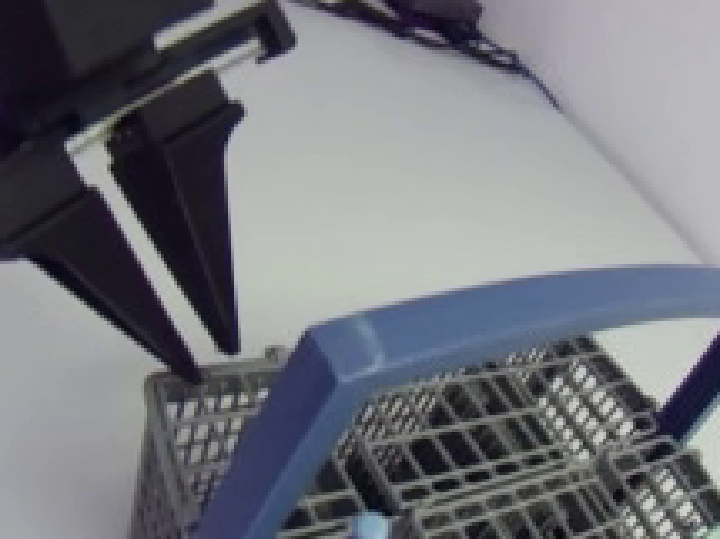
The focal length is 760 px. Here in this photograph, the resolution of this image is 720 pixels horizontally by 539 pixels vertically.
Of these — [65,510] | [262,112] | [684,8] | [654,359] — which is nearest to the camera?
[65,510]

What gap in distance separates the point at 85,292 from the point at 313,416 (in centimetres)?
9.3

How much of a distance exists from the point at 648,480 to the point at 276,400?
0.634 feet

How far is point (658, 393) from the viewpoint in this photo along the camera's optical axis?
558mm

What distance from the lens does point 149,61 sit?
0.678ft

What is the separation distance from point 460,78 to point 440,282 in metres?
0.46

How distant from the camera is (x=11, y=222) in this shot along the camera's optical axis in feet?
0.63

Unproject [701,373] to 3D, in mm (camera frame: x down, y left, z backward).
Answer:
(41, -143, -296)

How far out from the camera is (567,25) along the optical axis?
984 mm

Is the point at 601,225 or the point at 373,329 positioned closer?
the point at 373,329

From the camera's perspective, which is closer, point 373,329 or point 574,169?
point 373,329

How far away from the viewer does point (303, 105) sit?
727mm

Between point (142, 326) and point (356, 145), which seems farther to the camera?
point (356, 145)

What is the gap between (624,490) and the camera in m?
0.28

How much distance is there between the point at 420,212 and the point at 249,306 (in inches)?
8.54

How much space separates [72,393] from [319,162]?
1.099ft

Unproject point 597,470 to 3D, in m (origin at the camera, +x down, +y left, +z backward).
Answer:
(0.079, -0.095, -0.285)

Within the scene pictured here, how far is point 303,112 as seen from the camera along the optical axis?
2.352 feet

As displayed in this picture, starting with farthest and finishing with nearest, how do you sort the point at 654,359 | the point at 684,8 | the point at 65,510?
the point at 684,8, the point at 654,359, the point at 65,510

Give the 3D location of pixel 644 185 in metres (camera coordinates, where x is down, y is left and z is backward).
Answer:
(-0.107, -0.341, -0.873)

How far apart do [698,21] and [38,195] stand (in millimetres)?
813

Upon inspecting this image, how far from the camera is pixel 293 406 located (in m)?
0.16

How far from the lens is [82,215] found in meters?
0.20
